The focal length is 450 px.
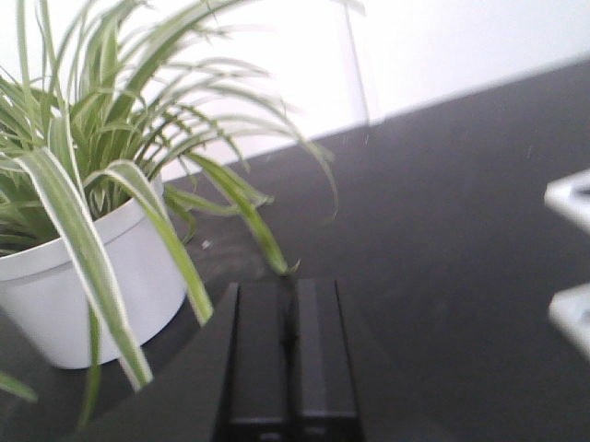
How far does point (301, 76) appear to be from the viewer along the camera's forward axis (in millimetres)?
736

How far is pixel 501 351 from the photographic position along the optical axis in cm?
29.3

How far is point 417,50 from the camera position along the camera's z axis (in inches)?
29.00

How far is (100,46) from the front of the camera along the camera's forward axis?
421 millimetres

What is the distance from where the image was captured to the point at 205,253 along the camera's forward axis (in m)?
0.51

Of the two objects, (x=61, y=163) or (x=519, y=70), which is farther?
(x=519, y=70)

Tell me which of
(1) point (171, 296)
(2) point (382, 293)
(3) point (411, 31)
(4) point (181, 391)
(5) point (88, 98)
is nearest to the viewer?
(4) point (181, 391)

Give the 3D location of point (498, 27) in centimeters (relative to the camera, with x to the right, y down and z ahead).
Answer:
(34.1, -28.0, 73.4)

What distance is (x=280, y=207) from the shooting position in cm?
56.9

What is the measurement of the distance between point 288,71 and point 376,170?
0.807ft

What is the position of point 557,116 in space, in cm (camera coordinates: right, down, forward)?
(35.5, -11.2, 59.9)

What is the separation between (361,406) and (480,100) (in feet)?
2.43

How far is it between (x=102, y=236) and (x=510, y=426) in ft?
0.94

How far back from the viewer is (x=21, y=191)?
333 millimetres

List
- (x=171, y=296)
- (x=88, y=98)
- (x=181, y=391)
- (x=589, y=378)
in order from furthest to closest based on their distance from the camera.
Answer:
(x=171, y=296)
(x=88, y=98)
(x=589, y=378)
(x=181, y=391)

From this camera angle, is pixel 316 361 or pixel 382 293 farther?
pixel 382 293

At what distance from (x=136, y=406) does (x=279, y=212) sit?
0.49m

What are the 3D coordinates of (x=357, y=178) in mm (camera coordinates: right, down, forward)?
(93, -31, 588)

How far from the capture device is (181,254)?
0.836ft

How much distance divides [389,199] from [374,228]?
64 millimetres

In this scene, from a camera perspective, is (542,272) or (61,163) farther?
(542,272)

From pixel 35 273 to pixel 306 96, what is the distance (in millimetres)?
523

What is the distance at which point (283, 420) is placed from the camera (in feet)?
0.25
